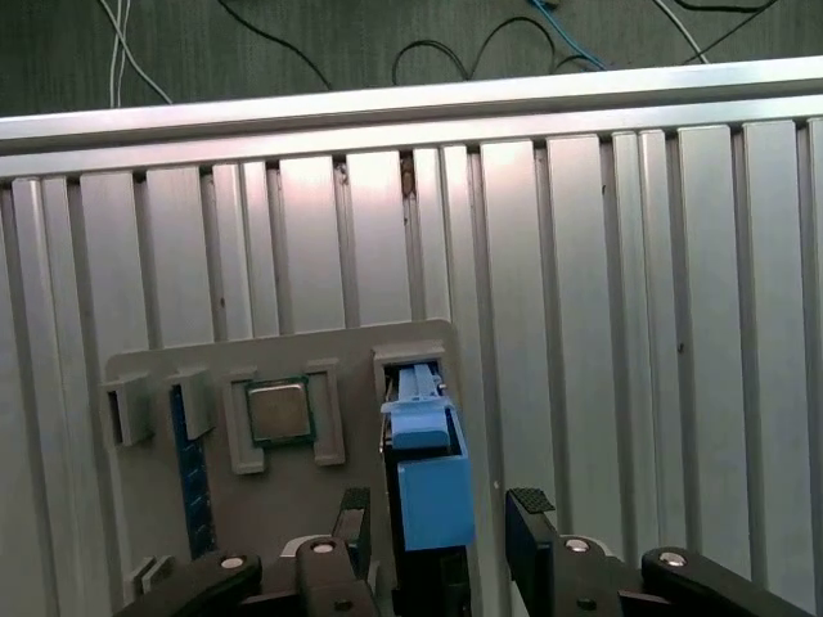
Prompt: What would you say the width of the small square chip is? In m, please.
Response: 0.036

